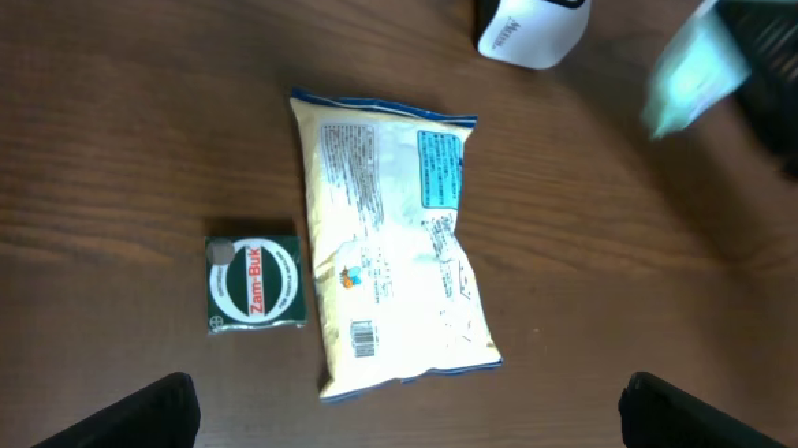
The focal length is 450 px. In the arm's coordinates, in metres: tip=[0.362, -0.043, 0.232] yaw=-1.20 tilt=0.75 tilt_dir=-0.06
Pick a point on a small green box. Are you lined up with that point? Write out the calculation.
Small green box: at (254, 262)
Where the gripper would land if lowered straight down: (281, 354)
Offset right in the picture ≈ -0.023 m
Offset up in the picture ≈ 0.060 m
Picture right, in the arm's axes = (cos(yaw), sin(yaw)) = (cos(-1.20), sin(-1.20)) = (0.362, -0.932)
Picture up, in the arm's axes = (-sin(yaw), cos(yaw)) = (0.932, 0.362)
Move = offset right · picture right + offset up · picture up = -0.023 · (0.362, -0.932) + 0.060 · (0.932, 0.362) = (0.048, 0.043) m
Target = tip + move = (0.362, -0.043) + (0.048, 0.043) = (0.410, 0.000) m
Distance to move = √(0.048² + 0.043²) = 0.064 m
Lined up (within 0.02 m)? 0.064 ≥ 0.02, so no
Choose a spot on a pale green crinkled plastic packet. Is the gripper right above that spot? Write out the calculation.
Pale green crinkled plastic packet: at (700, 71)
Where the gripper would land if lowered straight down: (281, 354)
Offset right in the picture ≈ 0.178 m
Offset up in the picture ≈ 0.145 m
Picture right, in the arm's axes = (cos(yaw), sin(yaw)) = (cos(-1.20), sin(-1.20)) = (0.362, -0.932)
Picture up, in the arm's axes = (-sin(yaw), cos(yaw)) = (0.932, 0.362)
Move = offset right · picture right + offset up · picture up = 0.178 · (0.362, -0.932) + 0.145 · (0.932, 0.362) = (0.200, -0.113) m
Target = tip + move = (0.362, -0.043) + (0.200, -0.113) = (0.562, -0.156) m
Distance to move = √(0.200² + (-0.113)²) = 0.230 m
Lined up (within 0.02 m)? 0.230 ≥ 0.02, so no
